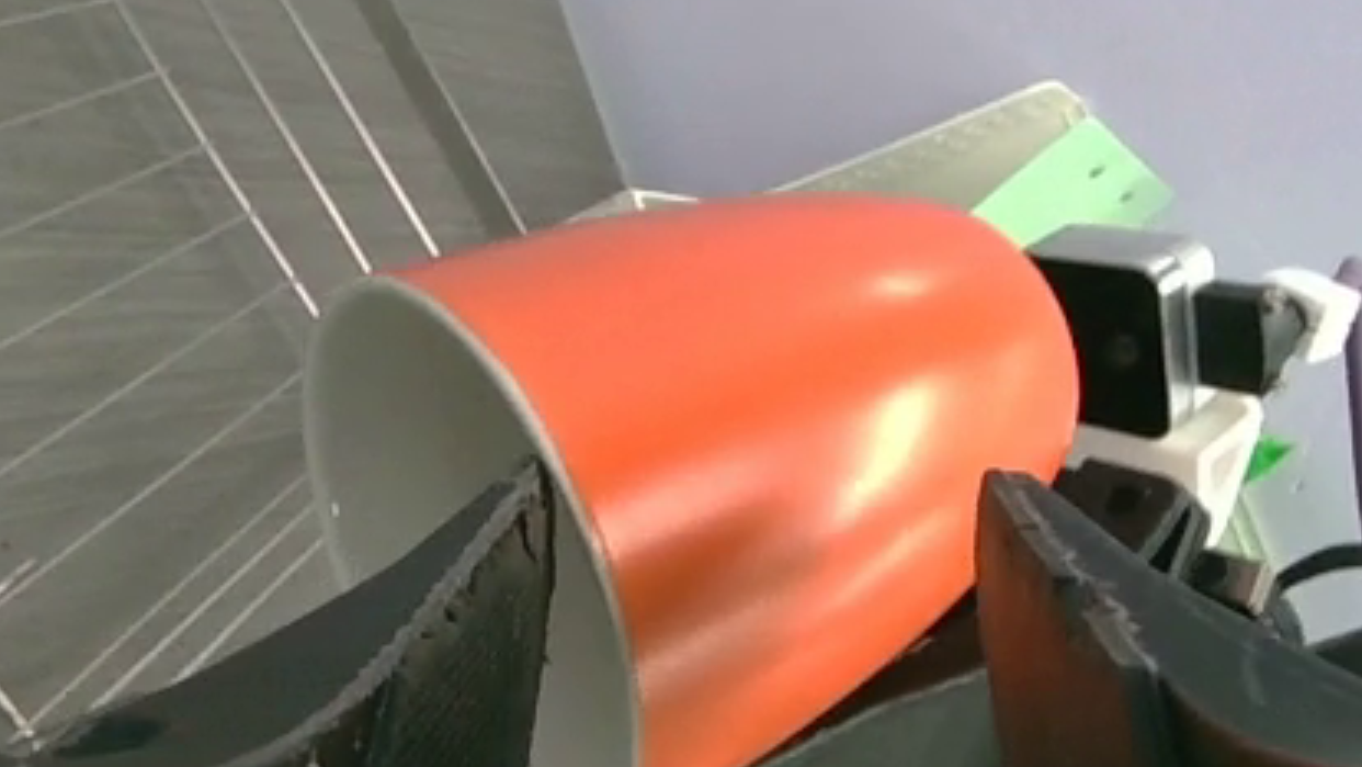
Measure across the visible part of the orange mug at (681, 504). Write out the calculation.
Real size ≈ 8.8 cm
Edge pixels: (362, 281), (893, 653)
Apparent size = √((893 - 362)² + (653 - 281)²) = 648 px
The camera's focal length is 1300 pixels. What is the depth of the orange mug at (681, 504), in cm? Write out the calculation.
Depth = focal length × real size / apparent size = 1300 × 8.8 / 648 = 17.7 cm
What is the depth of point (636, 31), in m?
0.917
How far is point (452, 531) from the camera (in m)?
0.119
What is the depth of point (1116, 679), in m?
0.085
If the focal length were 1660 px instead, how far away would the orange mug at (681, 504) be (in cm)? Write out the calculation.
Depth = focal length × real size / apparent size = 1660 × 8.8 / 648 = 22.5 cm
